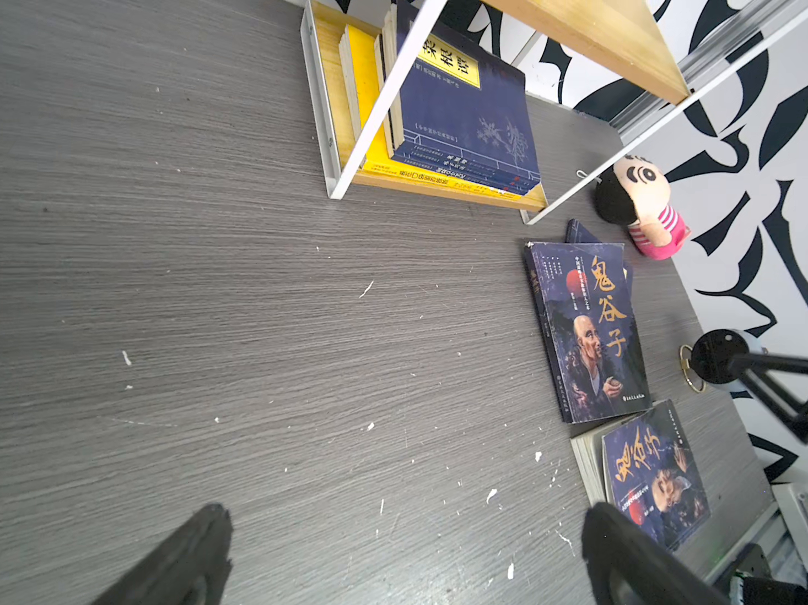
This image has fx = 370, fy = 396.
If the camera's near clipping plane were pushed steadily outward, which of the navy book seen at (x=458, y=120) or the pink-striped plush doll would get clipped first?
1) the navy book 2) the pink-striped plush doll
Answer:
1
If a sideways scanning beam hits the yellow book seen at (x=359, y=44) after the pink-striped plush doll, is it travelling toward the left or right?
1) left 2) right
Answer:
1
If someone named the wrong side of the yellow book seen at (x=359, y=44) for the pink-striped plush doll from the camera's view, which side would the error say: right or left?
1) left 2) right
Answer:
1
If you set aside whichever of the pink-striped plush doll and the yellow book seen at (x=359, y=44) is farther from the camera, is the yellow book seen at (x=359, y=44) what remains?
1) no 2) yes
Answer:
2
